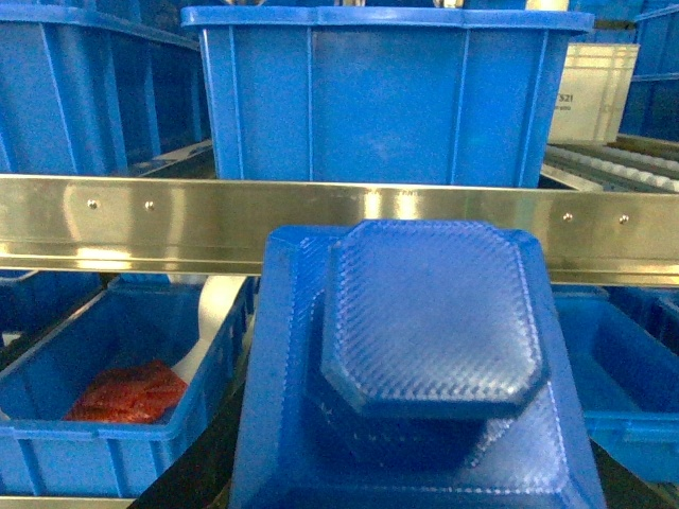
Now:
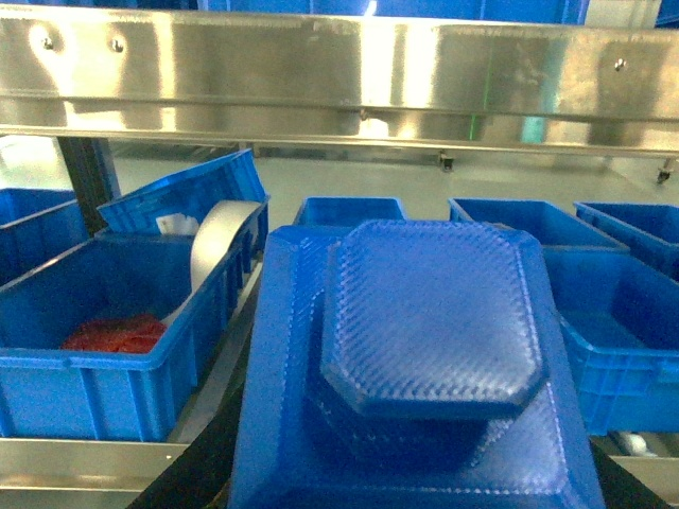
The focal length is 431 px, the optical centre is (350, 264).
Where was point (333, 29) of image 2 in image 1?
[329, 192]
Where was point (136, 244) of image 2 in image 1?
[147, 295]
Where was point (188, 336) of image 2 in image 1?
[200, 397]
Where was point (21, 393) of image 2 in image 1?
[53, 459]
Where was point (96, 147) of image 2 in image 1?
hidden
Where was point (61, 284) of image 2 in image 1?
[79, 340]
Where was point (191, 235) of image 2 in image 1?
[198, 286]
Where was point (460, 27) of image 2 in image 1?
[435, 192]
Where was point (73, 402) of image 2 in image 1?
[99, 466]
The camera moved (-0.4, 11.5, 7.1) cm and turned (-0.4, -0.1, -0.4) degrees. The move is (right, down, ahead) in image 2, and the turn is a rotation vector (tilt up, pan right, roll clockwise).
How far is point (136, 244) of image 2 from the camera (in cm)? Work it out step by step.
In image 1: (147, 295)
Lens distortion: small
Corrected for the turn = (147, 295) rotated by (0.4, 0.1, 0.4) degrees = (148, 291)
Shift in y = 291 - 244 = 47 px
Pixels from centre = 291 - 264 = 27 px
Depth = (focal length * move down - pixels from centre * move ahead) / shift = (431 * 11.5 - 27 * 7.1) / 47 = (4956.5 - 191.7) / 47 = 4764.8 / 47 = 101.4 cm
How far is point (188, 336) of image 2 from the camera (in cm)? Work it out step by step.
In image 1: (200, 397)
Lens distortion: small
Corrected for the turn = (200, 397) rotated by (0.4, 0.1, 0.4) degrees = (200, 393)
Shift in y = 393 - 336 = 57 px
Pixels from centre = 393 - 264 = 129 px
Depth = (focal length * move down - pixels from centre * move ahead) / shift = (431 * 11.5 - 129 * 7.1) / 57 = (4956.5 - 915.9) / 57 = 4040.6 / 57 = 70.9 cm
